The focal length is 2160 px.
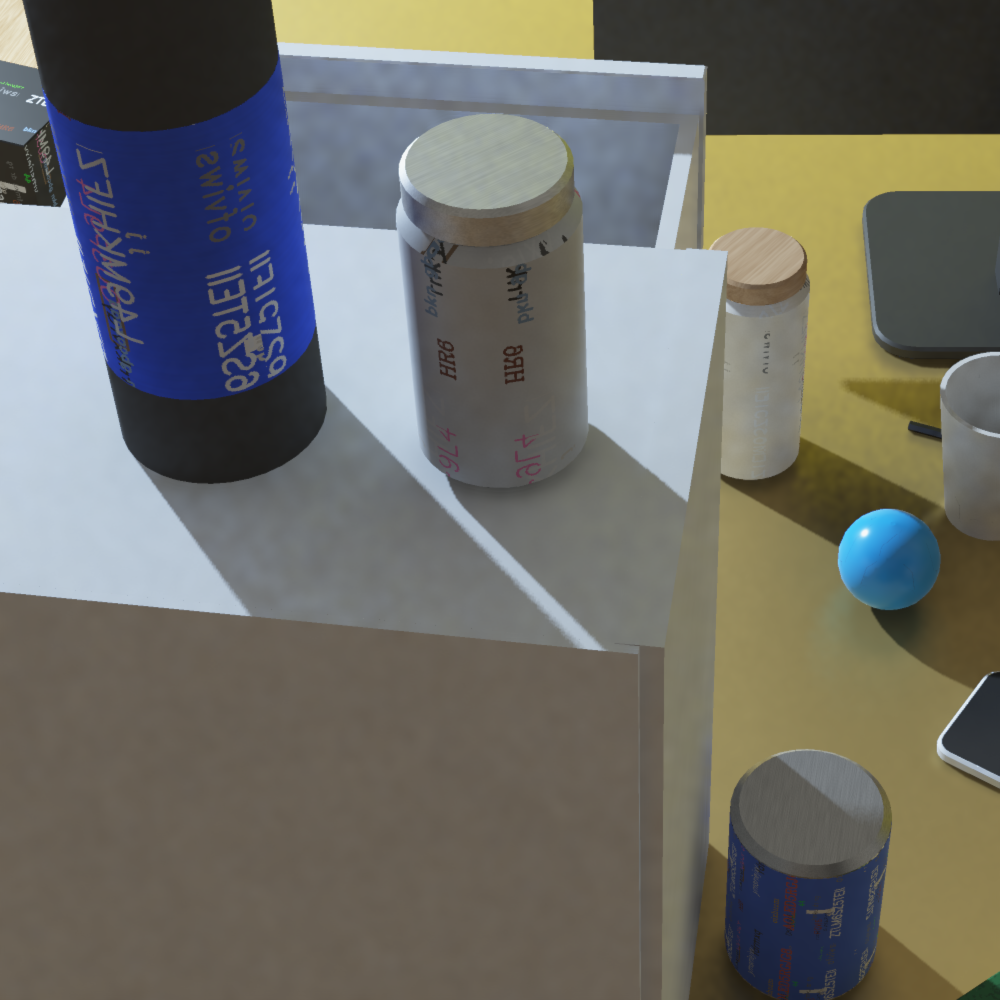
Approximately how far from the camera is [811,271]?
1450 millimetres

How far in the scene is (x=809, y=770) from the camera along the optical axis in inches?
39.73

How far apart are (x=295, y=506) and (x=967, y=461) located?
0.571 meters

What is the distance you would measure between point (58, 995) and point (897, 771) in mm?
463

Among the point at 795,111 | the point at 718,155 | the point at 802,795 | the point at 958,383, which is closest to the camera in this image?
the point at 802,795

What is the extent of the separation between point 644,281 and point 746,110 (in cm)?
54.5

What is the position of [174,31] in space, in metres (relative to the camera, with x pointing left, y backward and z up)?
(0.097, -0.643, 0.139)

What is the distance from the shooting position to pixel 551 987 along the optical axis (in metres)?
0.847

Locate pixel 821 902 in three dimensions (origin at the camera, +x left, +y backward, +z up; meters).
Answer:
(-0.146, -0.984, -0.183)

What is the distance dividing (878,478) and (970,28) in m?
0.276

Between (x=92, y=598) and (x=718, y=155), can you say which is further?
(x=718, y=155)

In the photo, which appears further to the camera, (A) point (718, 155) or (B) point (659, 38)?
(A) point (718, 155)

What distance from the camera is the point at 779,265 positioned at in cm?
121.3

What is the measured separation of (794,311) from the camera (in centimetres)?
121.9

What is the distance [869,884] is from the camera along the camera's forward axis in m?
0.991

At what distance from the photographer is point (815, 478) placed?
1307mm

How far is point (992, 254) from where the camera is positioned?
1.438 metres
